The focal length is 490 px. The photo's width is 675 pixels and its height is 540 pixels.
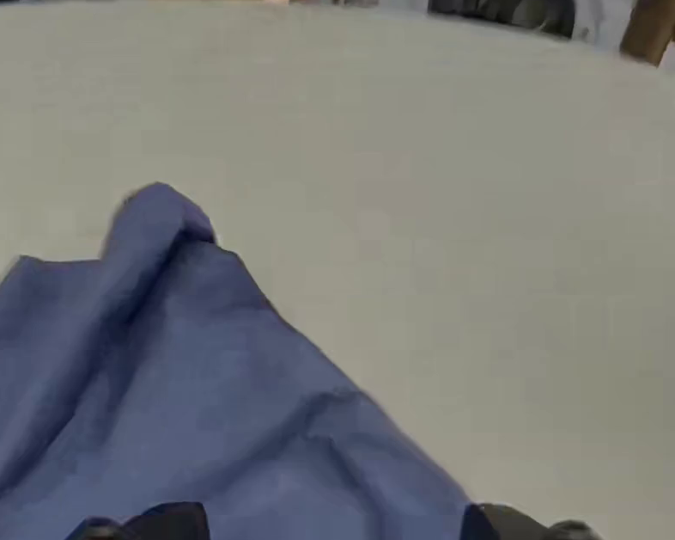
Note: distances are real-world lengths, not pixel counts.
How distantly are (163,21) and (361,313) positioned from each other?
54.8cm

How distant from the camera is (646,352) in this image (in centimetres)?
22.8

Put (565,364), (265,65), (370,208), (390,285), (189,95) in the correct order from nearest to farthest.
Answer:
(565,364) → (390,285) → (370,208) → (189,95) → (265,65)

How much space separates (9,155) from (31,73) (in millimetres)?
197

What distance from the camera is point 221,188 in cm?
30.5

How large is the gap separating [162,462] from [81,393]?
0.055 meters

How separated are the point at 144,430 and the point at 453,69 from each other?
452 millimetres

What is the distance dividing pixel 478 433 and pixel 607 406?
2.75 inches

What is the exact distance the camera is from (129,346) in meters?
0.200

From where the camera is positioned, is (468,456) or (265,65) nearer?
(468,456)

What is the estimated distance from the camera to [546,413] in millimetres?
201

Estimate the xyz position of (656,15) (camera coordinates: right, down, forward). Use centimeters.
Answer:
(77.3, -62.7, 92.4)

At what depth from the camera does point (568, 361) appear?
0.728ft

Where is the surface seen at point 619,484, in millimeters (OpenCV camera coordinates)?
(123, 92, 176)

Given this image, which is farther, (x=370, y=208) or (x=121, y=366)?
(x=370, y=208)

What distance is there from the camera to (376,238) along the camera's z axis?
0.912 ft

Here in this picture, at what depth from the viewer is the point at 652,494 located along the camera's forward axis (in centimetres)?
17.1

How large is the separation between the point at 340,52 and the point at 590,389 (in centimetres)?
42.3

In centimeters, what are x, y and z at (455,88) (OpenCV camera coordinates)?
(11.3, -17.5, 44.2)

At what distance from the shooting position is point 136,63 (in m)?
0.466

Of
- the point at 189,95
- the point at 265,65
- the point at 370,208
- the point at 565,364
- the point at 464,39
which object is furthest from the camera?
the point at 464,39

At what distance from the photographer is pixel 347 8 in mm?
638

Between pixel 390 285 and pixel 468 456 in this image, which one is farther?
pixel 390 285
